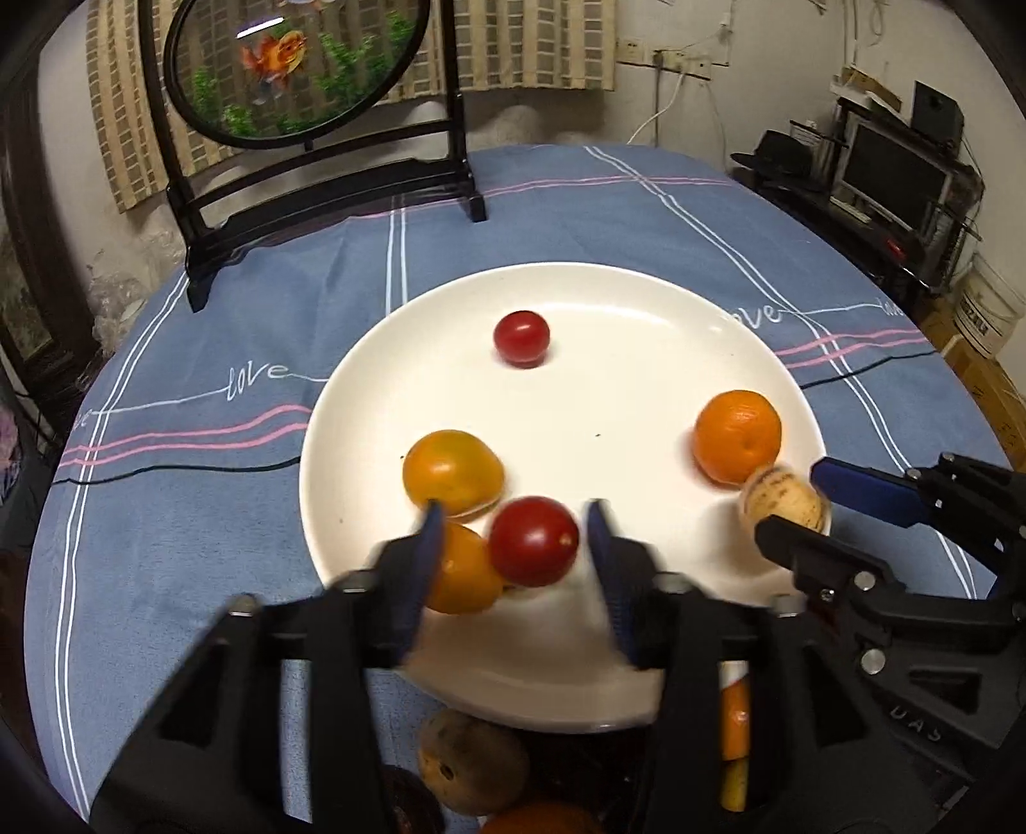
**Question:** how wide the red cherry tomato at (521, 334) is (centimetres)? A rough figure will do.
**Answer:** 3 cm

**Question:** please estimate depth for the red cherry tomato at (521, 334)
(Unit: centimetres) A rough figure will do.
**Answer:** 21 cm

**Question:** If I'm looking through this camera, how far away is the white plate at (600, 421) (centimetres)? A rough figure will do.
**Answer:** 20 cm

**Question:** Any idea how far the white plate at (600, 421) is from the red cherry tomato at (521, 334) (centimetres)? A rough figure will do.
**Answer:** 6 cm

